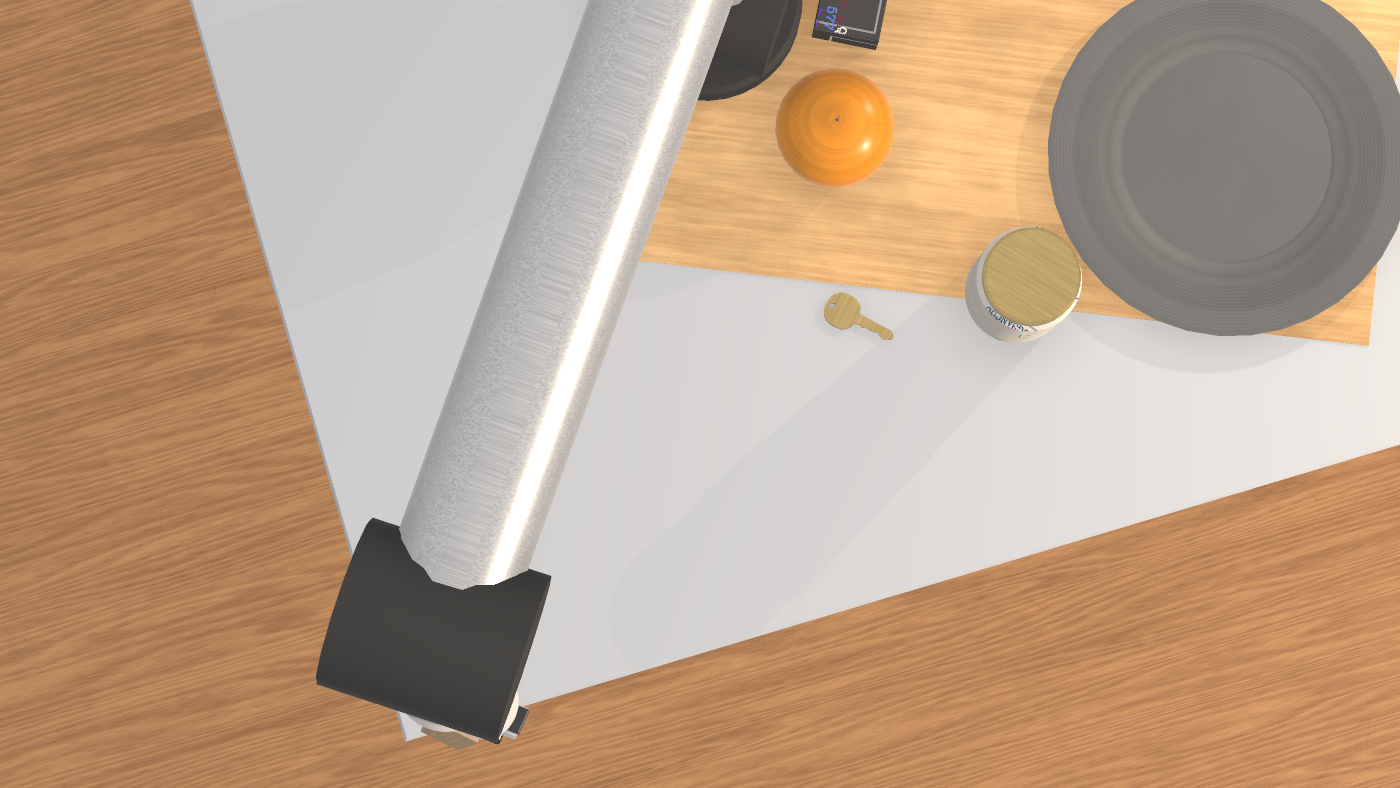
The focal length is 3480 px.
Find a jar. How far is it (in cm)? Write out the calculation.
Location: (1023, 284)
Endpoints: (986, 248), (1059, 321)
Size in the image = sqrt((1059 - 986)**2 + (321 - 248)**2) = 103 px
Real size ~ 6.9 cm
Depth = focal length * real size / size in the image = 3480 * 6.9 / 103 = 233.1 cm
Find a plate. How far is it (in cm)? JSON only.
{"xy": [1228, 160], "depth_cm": 243.6}
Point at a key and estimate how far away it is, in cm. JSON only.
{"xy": [851, 315], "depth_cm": 242.7}
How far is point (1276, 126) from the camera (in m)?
2.439
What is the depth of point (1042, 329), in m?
2.334
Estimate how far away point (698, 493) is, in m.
2.420
